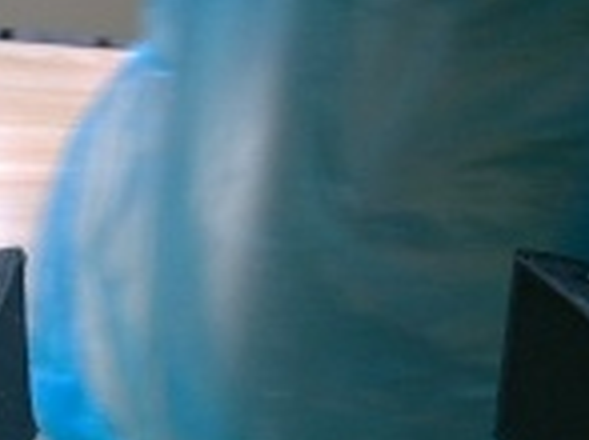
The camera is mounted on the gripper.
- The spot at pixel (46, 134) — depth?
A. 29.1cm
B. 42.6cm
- B.
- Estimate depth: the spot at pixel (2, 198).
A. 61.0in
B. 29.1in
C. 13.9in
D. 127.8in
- C.
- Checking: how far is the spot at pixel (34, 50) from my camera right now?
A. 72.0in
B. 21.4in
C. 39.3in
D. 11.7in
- B.
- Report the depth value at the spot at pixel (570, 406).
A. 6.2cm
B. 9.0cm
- B.
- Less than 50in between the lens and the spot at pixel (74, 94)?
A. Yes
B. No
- A.
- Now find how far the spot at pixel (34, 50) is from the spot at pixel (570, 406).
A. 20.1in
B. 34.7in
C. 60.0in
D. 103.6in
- A.
